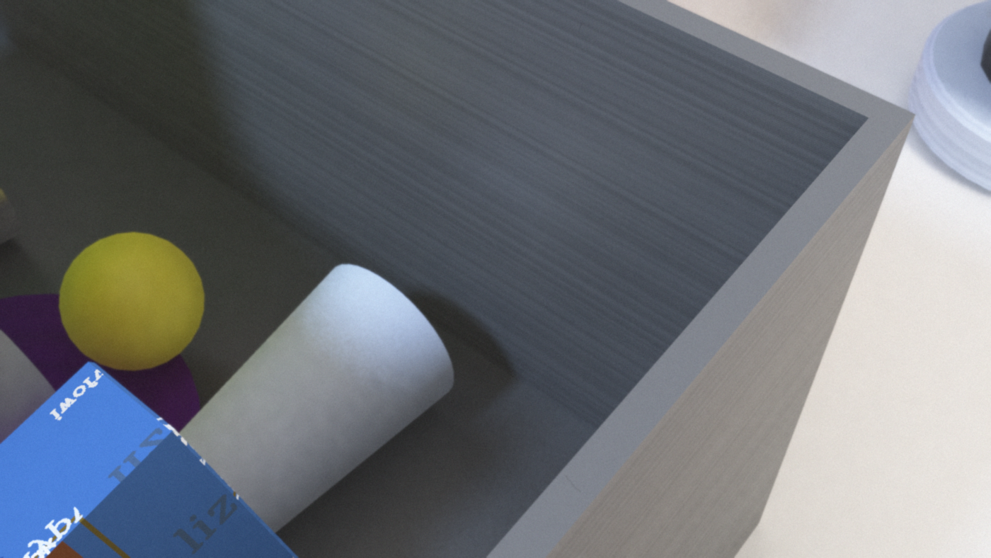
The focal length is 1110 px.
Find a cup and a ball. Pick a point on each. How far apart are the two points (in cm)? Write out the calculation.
Cup: at (321, 394), depth ≈ 40.9 cm
Ball: at (132, 301), depth ≈ 42.9 cm
Offset in the image plane ≈ 8.4 cm
Depth offset = 42.9 - 40.9 = 2.0 cm
Distance = √(offset in the image plane² + depth offset²) = √(8.4² + 2.0²) = 8.6 cm
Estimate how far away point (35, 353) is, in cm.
48.6
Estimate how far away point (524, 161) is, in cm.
38.0
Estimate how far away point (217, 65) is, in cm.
48.4
